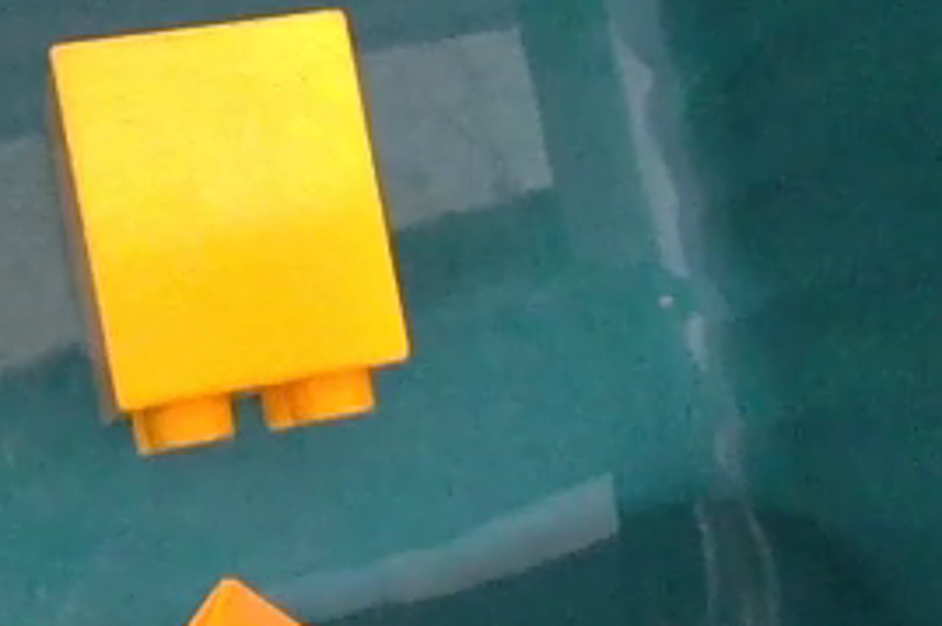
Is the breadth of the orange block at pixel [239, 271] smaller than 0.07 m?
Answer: Yes.
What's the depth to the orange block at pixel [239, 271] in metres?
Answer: 0.144 m.
